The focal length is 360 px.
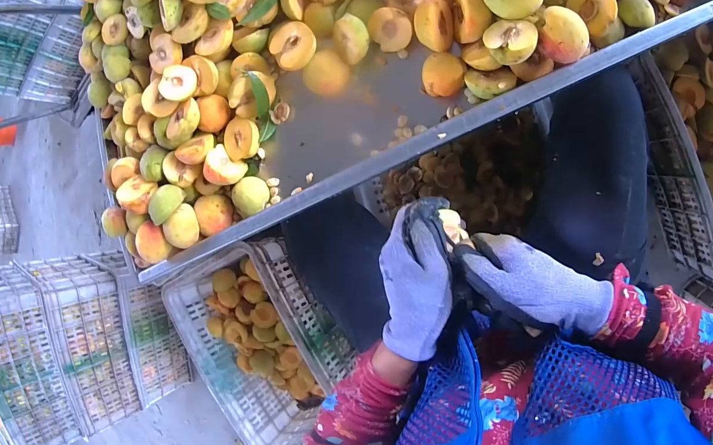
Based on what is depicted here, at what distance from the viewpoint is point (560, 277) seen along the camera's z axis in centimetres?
25.9

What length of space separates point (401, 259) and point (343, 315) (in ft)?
0.842

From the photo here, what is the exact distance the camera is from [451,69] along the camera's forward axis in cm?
38.0

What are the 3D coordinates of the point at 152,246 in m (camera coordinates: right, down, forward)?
(-0.325, 0.046, 0.509)

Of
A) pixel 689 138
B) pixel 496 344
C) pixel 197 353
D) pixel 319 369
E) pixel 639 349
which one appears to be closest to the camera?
pixel 639 349

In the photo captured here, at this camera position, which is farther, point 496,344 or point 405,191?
point 405,191

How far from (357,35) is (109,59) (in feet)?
1.517

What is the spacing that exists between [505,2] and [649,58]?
347 mm

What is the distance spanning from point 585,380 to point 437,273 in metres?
0.154

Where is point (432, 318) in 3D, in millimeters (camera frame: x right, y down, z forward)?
(64, 85, 301)

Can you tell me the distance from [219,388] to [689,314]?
3.118ft

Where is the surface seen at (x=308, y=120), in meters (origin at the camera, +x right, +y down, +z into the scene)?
(-0.069, -0.144, 0.494)

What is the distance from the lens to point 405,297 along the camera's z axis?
30.6cm

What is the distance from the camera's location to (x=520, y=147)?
1.913 ft

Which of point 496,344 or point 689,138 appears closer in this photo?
point 496,344

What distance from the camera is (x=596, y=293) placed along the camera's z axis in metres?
0.245

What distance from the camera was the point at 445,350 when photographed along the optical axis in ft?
1.077

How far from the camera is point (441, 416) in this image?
0.255 meters

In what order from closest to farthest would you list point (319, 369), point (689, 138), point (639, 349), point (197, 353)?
point (639, 349) < point (689, 138) < point (319, 369) < point (197, 353)

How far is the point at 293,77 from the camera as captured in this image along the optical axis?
49.3 cm

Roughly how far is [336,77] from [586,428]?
461mm

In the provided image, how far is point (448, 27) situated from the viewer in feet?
1.266
